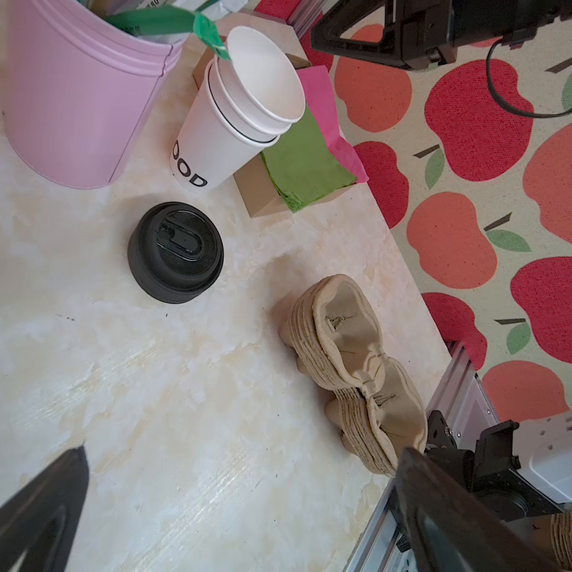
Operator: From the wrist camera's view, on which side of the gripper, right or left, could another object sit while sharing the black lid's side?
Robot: Left
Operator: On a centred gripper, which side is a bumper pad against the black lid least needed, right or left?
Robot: Right
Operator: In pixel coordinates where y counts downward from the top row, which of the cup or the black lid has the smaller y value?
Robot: The cup
